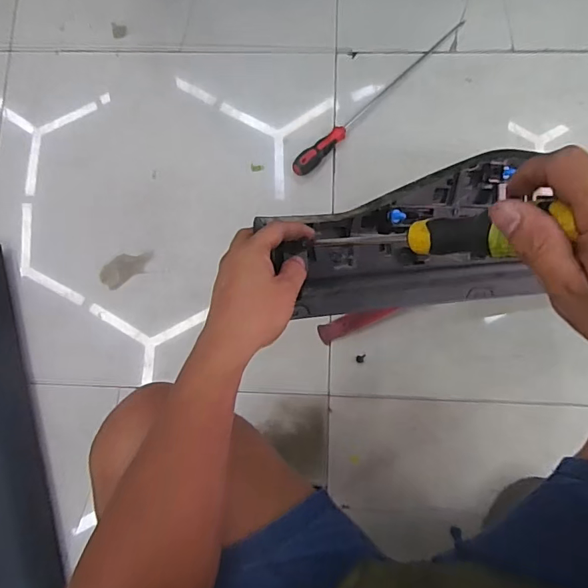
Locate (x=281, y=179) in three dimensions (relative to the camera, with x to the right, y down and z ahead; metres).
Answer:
(-0.022, -0.198, 0.811)

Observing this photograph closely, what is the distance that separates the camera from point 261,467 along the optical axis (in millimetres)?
450

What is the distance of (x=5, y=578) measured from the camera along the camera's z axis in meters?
0.75

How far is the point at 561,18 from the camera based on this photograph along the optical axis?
849mm

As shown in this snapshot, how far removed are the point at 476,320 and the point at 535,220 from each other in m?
0.55

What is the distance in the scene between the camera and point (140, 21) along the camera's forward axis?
87.0 centimetres

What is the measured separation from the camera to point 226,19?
87.5 cm

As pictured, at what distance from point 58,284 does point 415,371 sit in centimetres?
60.1

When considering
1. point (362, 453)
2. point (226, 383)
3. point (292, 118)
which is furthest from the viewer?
point (292, 118)

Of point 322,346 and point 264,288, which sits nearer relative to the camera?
point 264,288

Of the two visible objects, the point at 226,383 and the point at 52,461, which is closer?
the point at 226,383

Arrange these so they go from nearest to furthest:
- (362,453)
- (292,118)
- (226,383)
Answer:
(226,383)
(362,453)
(292,118)

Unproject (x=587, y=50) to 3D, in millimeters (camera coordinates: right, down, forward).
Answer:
(517, -430, 839)

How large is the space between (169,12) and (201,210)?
1.280ft

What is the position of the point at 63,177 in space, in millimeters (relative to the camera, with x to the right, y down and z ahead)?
(-398, -201, 803)

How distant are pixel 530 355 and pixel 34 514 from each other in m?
0.85

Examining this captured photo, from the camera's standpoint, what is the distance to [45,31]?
87.1 cm

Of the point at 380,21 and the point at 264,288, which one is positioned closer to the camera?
the point at 264,288

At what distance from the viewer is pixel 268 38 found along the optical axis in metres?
0.86

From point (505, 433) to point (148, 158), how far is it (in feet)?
2.45

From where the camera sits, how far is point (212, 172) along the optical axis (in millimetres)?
820

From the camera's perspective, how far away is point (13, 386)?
2.557 feet

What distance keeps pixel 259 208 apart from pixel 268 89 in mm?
219
